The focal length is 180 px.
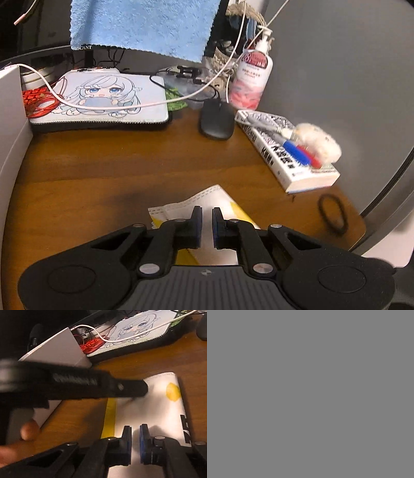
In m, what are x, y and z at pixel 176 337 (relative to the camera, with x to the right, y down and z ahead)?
(0.143, -0.112, 0.335)

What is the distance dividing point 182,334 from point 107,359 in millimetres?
187

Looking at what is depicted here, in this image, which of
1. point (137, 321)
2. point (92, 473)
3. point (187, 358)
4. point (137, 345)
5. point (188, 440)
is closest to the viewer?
point (92, 473)

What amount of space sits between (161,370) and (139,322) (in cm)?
22.6

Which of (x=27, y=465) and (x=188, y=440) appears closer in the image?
(x=27, y=465)

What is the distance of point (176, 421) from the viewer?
148mm

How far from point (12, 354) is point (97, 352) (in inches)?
13.86

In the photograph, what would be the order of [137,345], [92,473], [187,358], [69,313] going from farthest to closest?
[69,313] → [137,345] → [187,358] → [92,473]

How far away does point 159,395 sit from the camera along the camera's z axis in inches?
7.07

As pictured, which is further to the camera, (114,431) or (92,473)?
(114,431)

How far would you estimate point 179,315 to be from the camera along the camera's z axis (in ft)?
1.126

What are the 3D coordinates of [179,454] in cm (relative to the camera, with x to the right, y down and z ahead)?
(3.3, 2.8, 7.6)

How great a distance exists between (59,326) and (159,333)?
478 mm

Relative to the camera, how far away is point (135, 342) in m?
0.345

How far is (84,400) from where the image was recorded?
1.058 feet

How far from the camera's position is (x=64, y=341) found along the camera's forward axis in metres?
0.413

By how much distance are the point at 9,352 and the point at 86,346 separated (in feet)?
0.955

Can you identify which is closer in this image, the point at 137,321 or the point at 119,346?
the point at 119,346

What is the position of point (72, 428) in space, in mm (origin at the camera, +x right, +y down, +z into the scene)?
(-47, 51, 271)

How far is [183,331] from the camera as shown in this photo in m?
0.344

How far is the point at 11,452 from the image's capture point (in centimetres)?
14.4

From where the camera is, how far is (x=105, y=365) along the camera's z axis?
0.418 meters

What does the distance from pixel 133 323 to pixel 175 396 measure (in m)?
0.340
